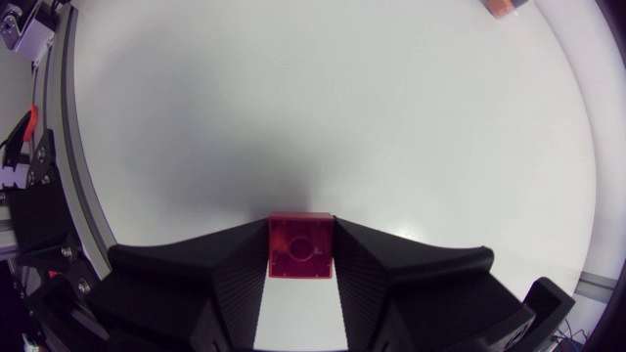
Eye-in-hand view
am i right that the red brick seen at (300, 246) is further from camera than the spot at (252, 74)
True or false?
false

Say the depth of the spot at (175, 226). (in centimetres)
Roughly 13.2 cm.

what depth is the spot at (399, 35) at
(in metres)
Maybe 0.149 m.

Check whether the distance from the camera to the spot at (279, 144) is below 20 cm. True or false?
true

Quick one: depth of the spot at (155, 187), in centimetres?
I'd estimate 13.3 cm.

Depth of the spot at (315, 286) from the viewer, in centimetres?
About 13.3 cm from the camera.

